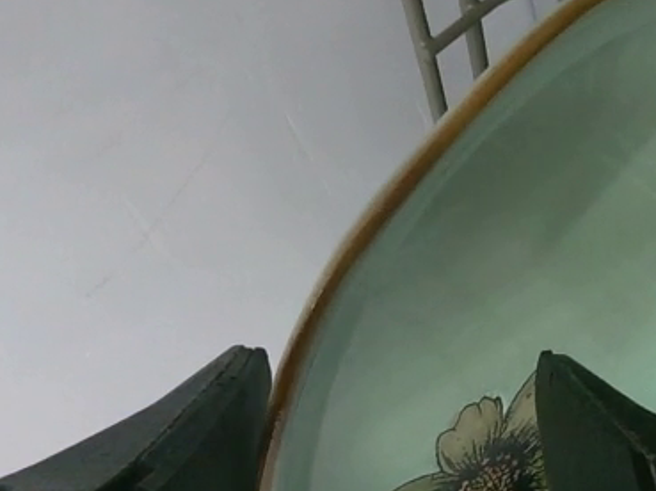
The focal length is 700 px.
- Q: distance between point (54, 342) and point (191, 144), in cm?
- 7.9 cm
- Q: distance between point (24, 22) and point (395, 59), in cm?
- 12.8 cm
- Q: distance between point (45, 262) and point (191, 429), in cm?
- 14.9 cm
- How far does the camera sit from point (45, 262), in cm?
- 23.0 cm
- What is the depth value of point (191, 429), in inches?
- 3.9 in
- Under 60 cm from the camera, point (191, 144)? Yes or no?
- yes
